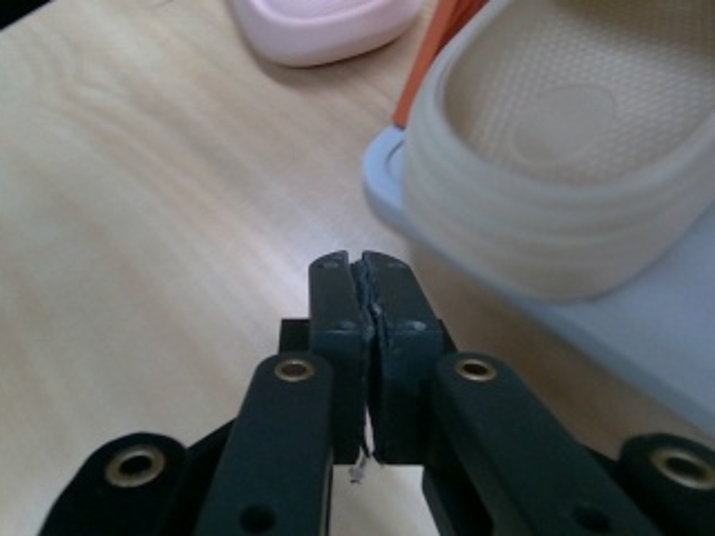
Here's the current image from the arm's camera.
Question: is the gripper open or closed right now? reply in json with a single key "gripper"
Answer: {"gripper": "closed"}

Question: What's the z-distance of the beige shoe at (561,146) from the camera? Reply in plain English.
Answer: 15 cm, roughly.

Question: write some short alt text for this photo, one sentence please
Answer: a black robot gripper points over a light wood surface, with a beige slip-on shoe on a pale blue surface to the right and part of a pink item at the top.

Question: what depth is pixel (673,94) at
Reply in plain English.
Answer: Estimated at 15 cm.

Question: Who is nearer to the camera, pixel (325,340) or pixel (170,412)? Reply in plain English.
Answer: Pixel (325,340).

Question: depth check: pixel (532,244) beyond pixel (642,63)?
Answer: No

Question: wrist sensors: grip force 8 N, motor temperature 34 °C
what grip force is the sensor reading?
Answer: 8 N

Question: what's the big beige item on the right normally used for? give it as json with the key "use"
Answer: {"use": "wearing on a foot"}

